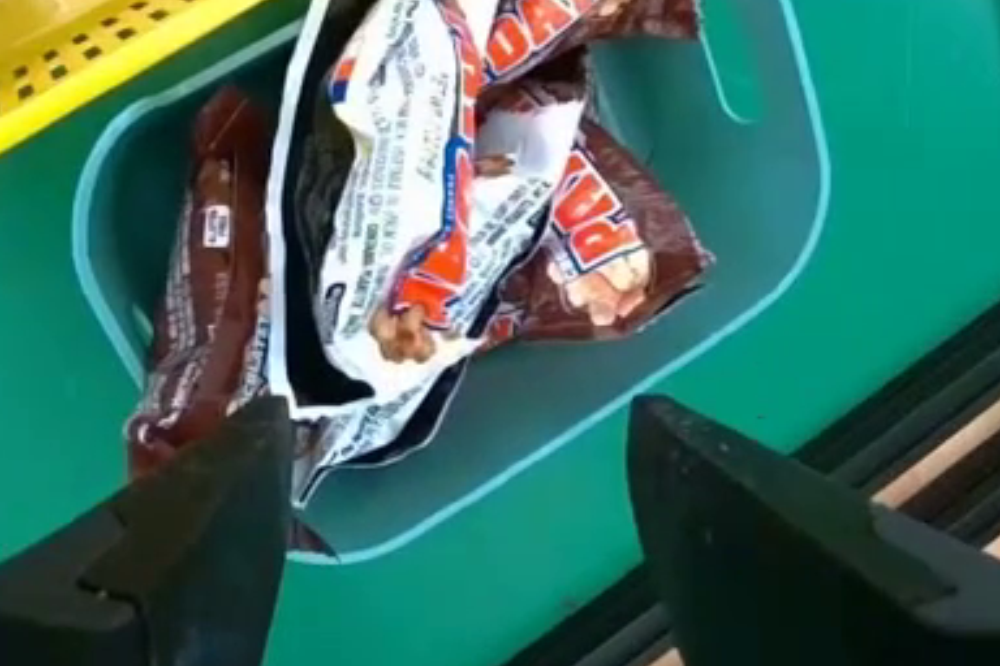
**Question:** How far up or down in the gripper frame must the TCP shift to be aligned with the teal bin near x=735, y=84? Answer in a sentence.
**Answer:** In the gripper's frame, the teal bin near x=735, y=84 sits relative to its pointing line, up or down, at 3.4 cm up.

**Question:** Does the teal bin near x=735, y=84 appear on the left or right relative to the tool tip? Answer in a sentence.
**Answer:** With the gripper as reference, the teal bin near x=735, y=84 sits to the right.

**Question:** Along the approach axis only, how far from the fingertips to the teal bin near x=735, y=84? Answer in a sentence.
**Answer:** The forward distance from the fingertips along the gripper's axis to the teal bin near x=735, y=84 is 11.0 cm.

